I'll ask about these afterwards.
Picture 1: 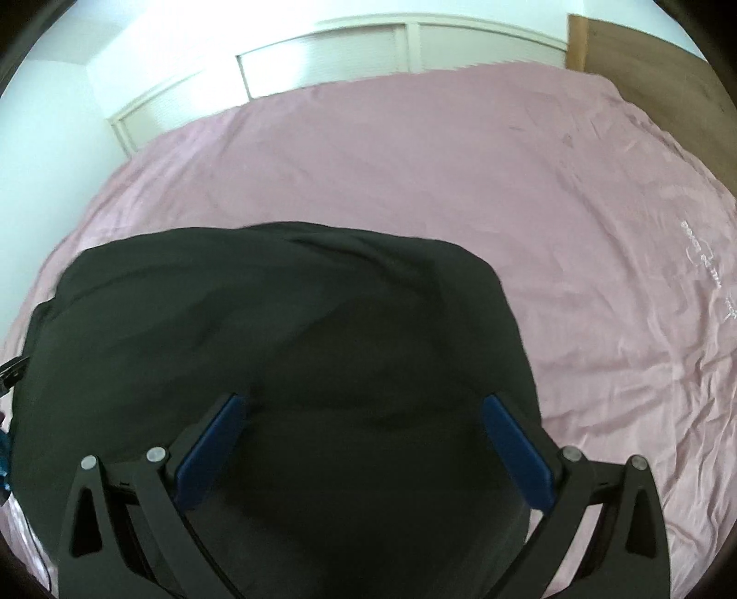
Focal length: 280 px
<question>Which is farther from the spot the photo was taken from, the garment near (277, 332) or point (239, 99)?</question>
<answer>point (239, 99)</answer>
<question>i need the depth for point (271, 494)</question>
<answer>10.1 cm</answer>
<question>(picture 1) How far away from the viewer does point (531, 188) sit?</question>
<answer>28.0 cm</answer>
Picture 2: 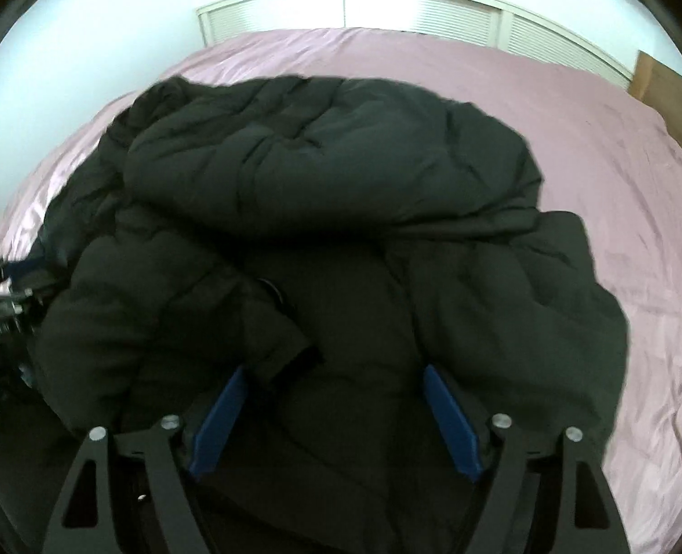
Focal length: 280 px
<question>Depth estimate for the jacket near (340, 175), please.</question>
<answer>10.7 cm</answer>
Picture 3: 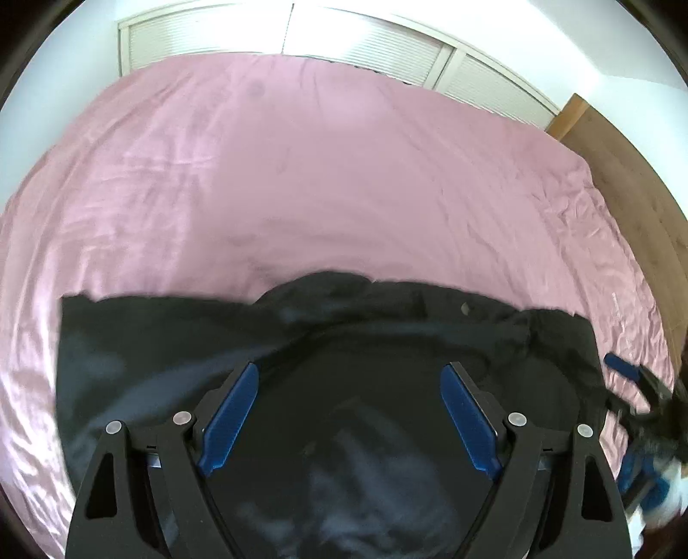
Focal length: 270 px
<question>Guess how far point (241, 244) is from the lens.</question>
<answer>27.3 cm</answer>
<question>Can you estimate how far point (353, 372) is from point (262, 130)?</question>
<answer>41.7 cm</answer>
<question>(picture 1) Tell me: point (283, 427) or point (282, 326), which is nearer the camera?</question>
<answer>point (283, 427)</answer>
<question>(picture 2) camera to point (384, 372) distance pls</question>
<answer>9.8 cm</answer>
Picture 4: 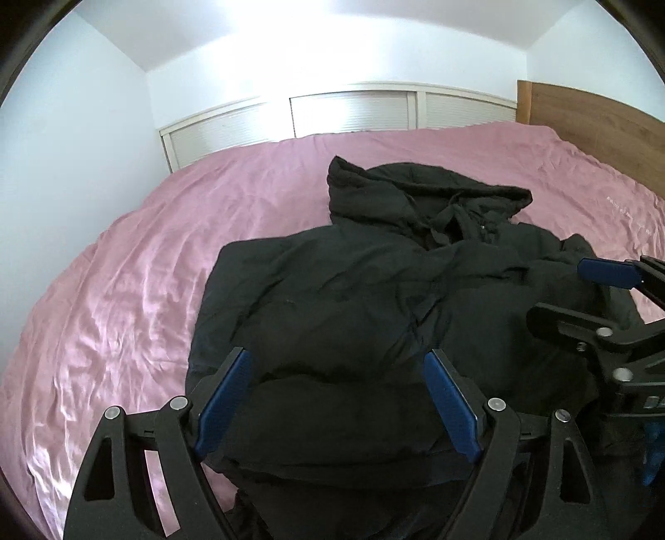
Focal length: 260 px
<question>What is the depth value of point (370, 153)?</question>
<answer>75.3 cm</answer>
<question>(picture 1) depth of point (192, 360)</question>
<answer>13.3 cm</answer>
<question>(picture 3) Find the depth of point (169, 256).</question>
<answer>24.0 cm</answer>
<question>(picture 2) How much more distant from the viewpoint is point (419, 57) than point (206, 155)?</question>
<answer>32.7 cm</answer>
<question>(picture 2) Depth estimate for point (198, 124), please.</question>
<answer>12.4 cm</answer>
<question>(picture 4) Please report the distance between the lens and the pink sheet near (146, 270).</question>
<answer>34.0 cm</answer>
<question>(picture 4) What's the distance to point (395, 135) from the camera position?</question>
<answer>90.5 cm</answer>
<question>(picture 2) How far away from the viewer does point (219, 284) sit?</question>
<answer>10.9 cm</answer>
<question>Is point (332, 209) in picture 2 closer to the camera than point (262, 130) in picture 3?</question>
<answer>yes</answer>
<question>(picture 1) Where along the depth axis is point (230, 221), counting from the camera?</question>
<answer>33.2 cm</answer>
